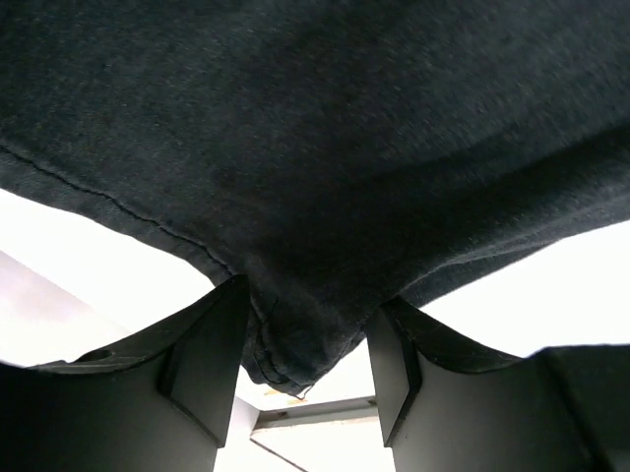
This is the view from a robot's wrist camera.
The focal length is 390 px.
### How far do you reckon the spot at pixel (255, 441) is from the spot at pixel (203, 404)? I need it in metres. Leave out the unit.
0.324

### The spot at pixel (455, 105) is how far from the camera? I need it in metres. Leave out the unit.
0.100

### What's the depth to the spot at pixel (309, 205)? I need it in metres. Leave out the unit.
0.136

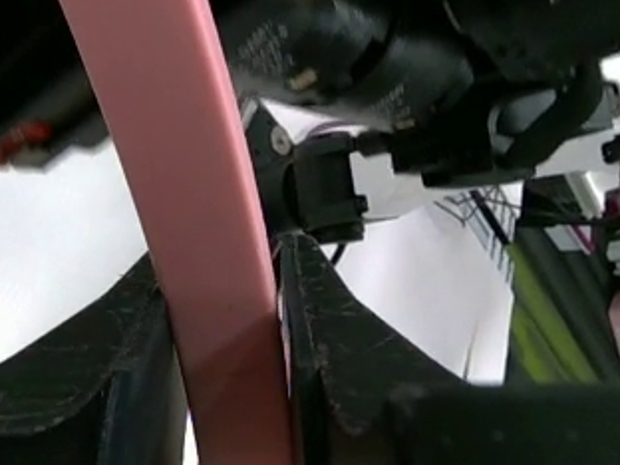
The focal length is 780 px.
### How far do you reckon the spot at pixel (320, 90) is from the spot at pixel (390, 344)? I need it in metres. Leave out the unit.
0.119

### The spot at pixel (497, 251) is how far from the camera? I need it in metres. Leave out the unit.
1.224

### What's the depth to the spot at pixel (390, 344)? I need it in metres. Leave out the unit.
0.091

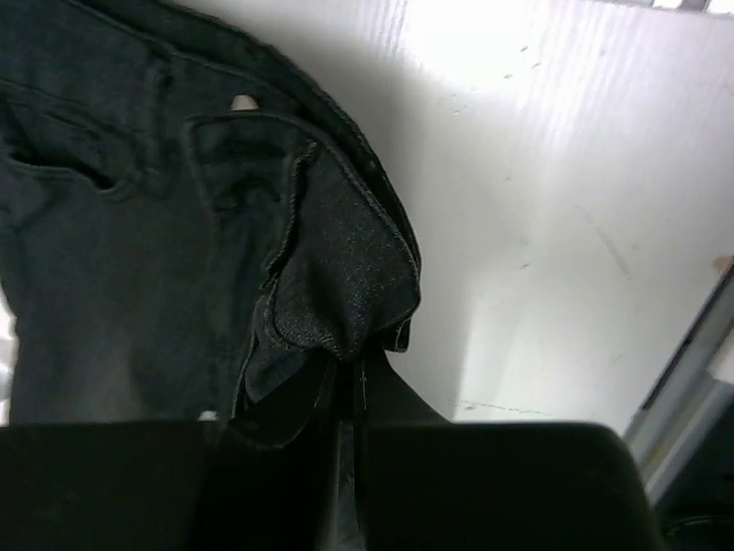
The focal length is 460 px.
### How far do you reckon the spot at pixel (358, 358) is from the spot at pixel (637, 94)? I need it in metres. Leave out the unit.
0.161

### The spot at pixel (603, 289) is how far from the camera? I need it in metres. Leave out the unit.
0.222

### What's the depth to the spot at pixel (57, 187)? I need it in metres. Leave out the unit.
0.282

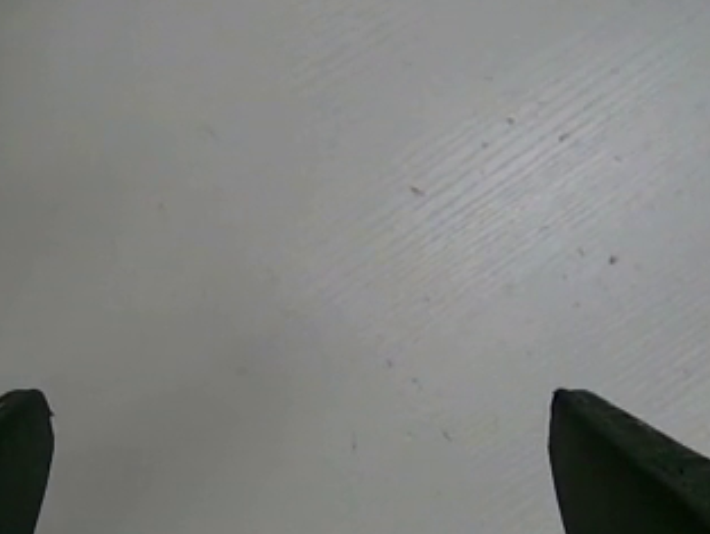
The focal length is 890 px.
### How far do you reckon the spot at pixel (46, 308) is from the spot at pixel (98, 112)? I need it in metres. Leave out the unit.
0.077

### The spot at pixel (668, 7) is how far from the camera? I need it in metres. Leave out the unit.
0.335

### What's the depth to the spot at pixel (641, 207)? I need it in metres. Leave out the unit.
0.315

